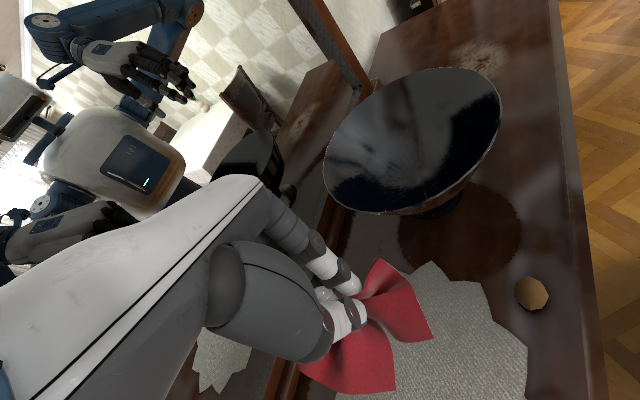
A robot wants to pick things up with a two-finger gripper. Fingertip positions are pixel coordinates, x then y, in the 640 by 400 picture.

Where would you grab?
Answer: [[504, 293], [559, 297]]

